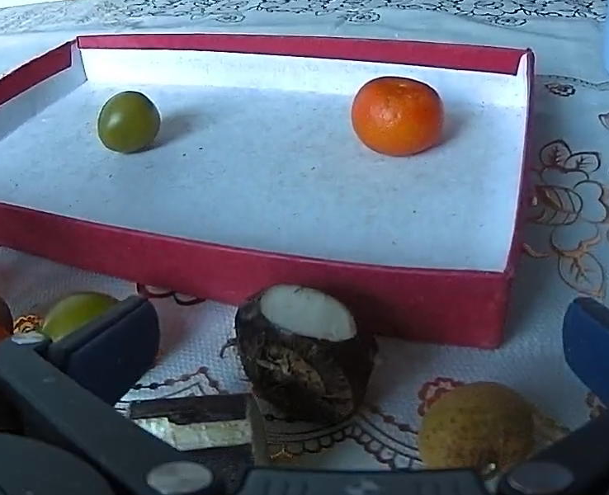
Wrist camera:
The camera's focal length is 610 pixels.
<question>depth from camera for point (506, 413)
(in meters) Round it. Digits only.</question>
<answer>0.15</answer>
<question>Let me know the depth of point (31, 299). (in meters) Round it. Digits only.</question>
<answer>0.24</answer>
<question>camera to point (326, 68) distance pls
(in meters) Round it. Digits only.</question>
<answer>0.35</answer>
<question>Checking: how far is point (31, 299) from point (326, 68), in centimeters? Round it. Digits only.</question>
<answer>21</answer>
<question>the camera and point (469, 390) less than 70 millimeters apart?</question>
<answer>No.</answer>
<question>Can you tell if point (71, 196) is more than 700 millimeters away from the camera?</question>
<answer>No.</answer>
